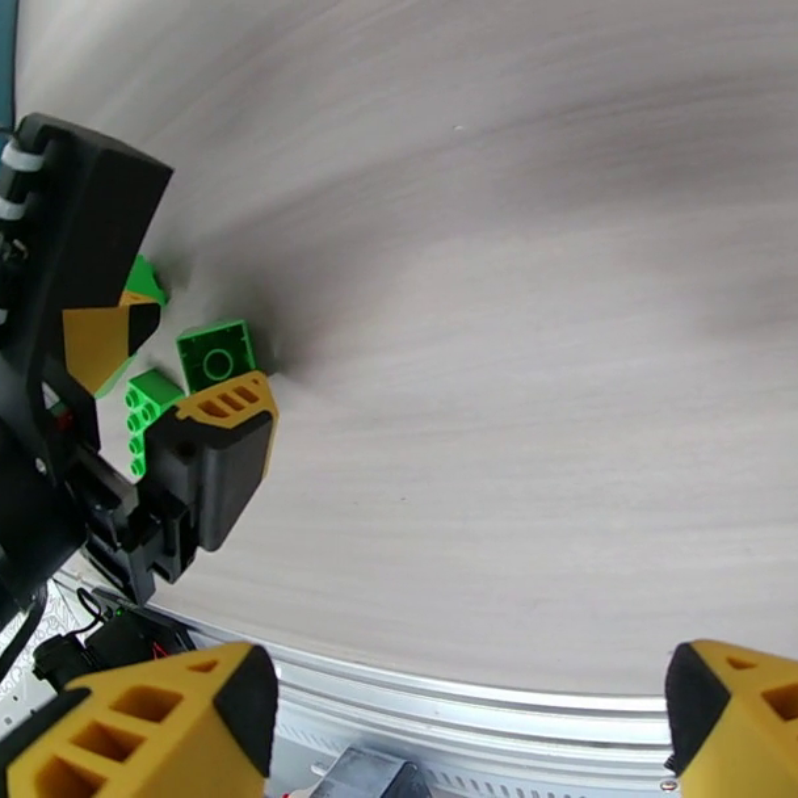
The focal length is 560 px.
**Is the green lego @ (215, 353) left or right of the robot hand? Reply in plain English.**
Aligning the TCP with the green lego @ (215, 353) requires a shift to the left.

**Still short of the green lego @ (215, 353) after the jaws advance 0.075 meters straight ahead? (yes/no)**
yes

